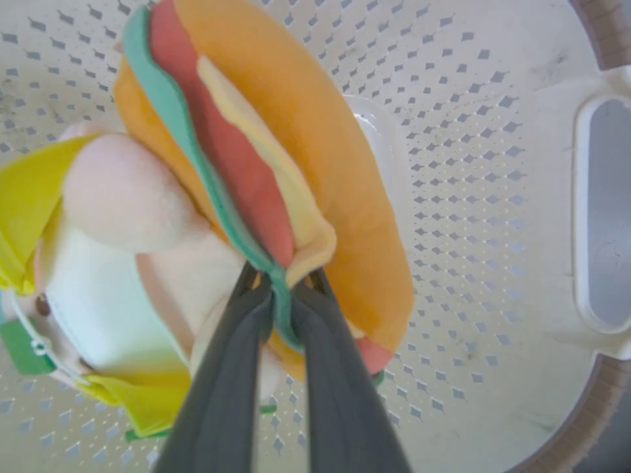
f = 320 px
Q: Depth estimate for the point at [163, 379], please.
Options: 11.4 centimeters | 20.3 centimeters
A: 11.4 centimeters
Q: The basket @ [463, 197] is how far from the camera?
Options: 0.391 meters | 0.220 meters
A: 0.220 meters
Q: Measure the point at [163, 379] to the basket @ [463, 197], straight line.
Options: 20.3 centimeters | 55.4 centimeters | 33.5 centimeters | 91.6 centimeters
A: 20.3 centimeters
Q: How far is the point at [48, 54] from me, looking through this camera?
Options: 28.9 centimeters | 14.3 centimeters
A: 14.3 centimeters
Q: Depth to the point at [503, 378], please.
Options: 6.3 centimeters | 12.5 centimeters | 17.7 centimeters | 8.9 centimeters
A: 17.7 centimeters
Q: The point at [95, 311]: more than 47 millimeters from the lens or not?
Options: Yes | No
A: Yes
